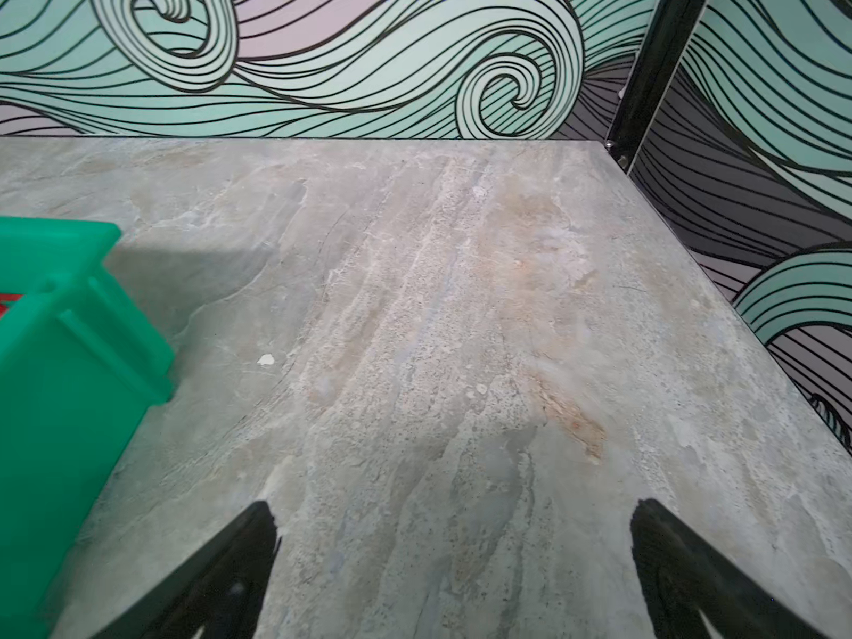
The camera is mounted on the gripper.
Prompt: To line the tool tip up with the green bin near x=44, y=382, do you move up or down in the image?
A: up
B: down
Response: A

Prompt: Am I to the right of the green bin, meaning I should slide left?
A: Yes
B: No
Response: A

